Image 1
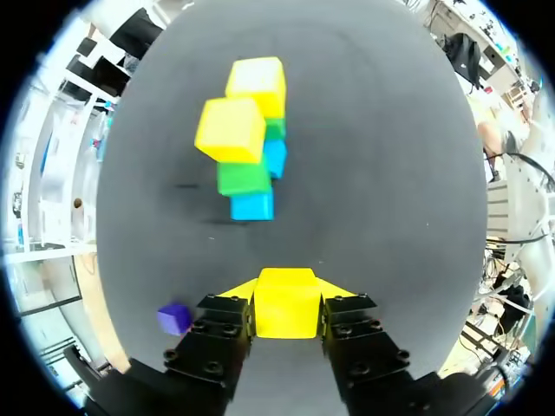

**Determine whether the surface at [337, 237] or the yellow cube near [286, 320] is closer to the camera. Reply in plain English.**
Of the surface at [337, 237] and the yellow cube near [286, 320], nearest the camera position is the yellow cube near [286, 320].

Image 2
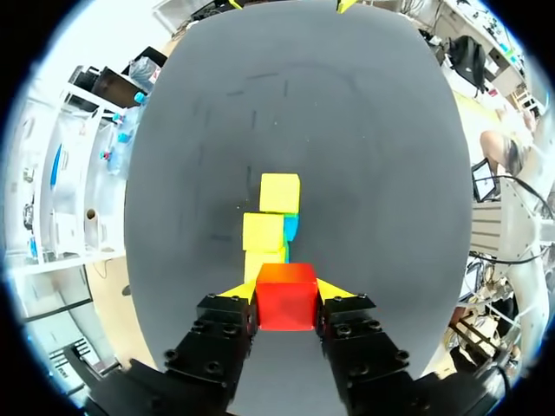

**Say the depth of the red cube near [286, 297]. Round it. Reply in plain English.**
Relative to the camera, the red cube near [286, 297] sits at a depth of 9 centimeters.

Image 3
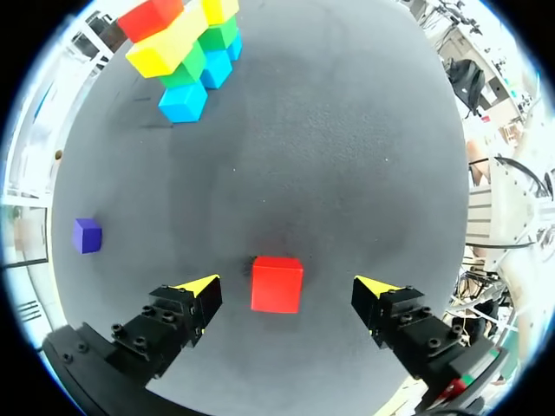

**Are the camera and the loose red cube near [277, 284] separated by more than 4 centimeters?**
Yes.

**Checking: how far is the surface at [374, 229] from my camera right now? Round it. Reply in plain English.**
The distance between the lens and the surface at [374, 229] is 14 centimeters.

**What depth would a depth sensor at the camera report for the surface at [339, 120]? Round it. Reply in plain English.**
From the viewpoint of this photo, the surface at [339, 120] is 14 centimeters away.

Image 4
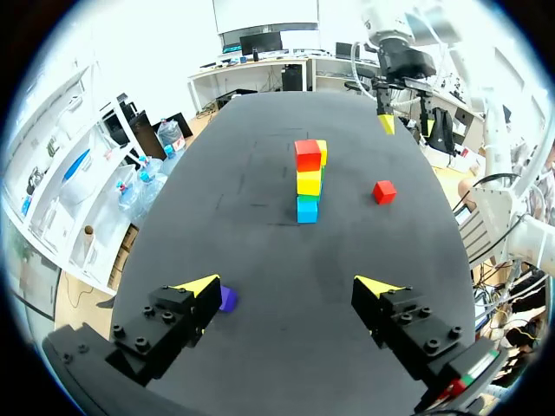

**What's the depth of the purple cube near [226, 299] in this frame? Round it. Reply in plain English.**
The camera sees the purple cube near [226, 299] at a depth of 20 centimeters.

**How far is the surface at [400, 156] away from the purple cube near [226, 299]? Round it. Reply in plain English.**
The vector from the surface at [400, 156] to the purple cube near [226, 299] has a length of 48 centimeters.

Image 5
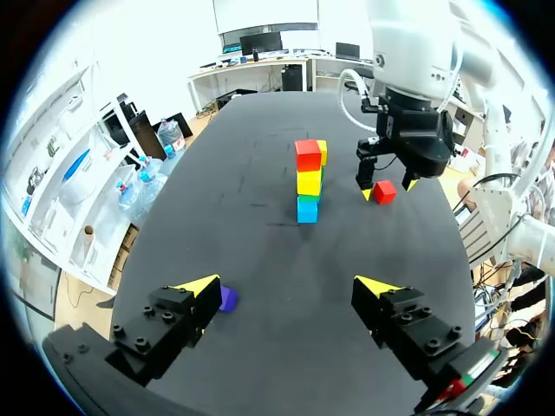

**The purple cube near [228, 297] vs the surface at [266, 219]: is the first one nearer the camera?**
Yes.

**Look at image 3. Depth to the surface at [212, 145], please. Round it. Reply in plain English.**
Seen from the camera, the surface at [212, 145] lies at a depth of 13 centimeters.

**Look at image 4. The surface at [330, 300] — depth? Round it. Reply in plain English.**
From the lens, the surface at [330, 300] is about 22 centimeters away.

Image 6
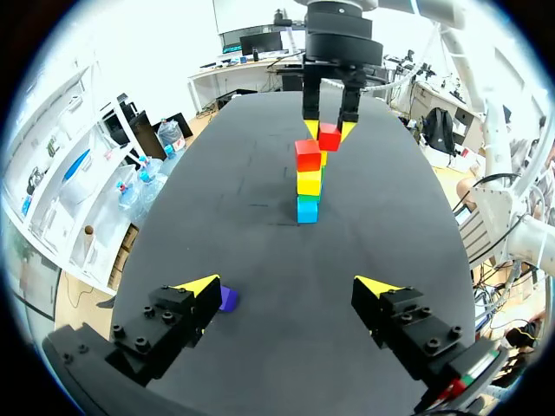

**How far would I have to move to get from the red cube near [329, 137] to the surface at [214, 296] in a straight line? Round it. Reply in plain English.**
The distance from the red cube near [329, 137] to the surface at [214, 296] is 23 centimeters.

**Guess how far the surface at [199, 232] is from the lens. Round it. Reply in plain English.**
From where the picture was taken, the surface at [199, 232] is about 29 centimeters away.

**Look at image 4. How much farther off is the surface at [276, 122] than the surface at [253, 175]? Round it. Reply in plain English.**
The range offset of the surface at [276, 122] beyond the surface at [253, 175] is 13 centimeters.

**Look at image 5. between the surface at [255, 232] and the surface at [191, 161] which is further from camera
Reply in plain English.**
Measured from the camera, the farther of the surface at [255, 232] and the surface at [191, 161] is the surface at [191, 161].

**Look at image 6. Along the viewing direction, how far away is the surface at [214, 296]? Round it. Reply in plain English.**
The surface at [214, 296] has a depth from the camera of 9 centimeters.

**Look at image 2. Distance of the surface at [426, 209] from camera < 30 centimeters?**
Yes.

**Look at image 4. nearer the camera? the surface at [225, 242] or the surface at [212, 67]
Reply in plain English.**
Of the surface at [225, 242] and the surface at [212, 67], nearest the camera position is the surface at [225, 242].

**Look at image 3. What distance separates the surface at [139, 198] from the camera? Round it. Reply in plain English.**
In camera coordinates, the surface at [139, 198] has a depth of 13 centimeters.

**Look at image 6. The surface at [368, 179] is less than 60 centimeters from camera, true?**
Yes.

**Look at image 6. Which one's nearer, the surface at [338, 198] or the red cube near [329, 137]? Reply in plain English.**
In the comparison between the surface at [338, 198] and the red cube near [329, 137], the closer to the camera is the red cube near [329, 137].

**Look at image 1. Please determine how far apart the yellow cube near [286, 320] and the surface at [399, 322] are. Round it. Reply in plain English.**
The distance from the yellow cube near [286, 320] to the surface at [399, 322] is 18 centimeters.

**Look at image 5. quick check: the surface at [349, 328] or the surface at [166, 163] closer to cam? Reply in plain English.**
Checking the surface at [349, 328] against the surface at [166, 163], the one with less depth is the surface at [349, 328].

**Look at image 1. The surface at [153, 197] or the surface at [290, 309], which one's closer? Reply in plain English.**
Comparing the surface at [290, 309] with the surface at [153, 197], the nearer to the camera is the surface at [290, 309].

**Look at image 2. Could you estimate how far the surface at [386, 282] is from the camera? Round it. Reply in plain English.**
The range from the camera to the surface at [386, 282] is 22 centimeters.

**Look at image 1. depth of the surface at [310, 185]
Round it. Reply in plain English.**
The z-distance from the camera to the surface at [310, 185] is 17 centimeters.

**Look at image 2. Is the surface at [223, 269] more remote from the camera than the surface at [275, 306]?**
Yes.

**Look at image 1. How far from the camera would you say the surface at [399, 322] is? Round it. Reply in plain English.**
Looking through the camera, the surface at [399, 322] is about 16 centimeters away.

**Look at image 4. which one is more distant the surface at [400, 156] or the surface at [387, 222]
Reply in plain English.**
Between the surface at [400, 156] and the surface at [387, 222], the object deeper in the scene is the surface at [400, 156].

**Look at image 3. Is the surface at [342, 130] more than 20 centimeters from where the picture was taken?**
No.

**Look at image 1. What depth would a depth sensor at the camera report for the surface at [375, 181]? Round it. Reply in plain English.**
The depth of the surface at [375, 181] is 17 centimeters.

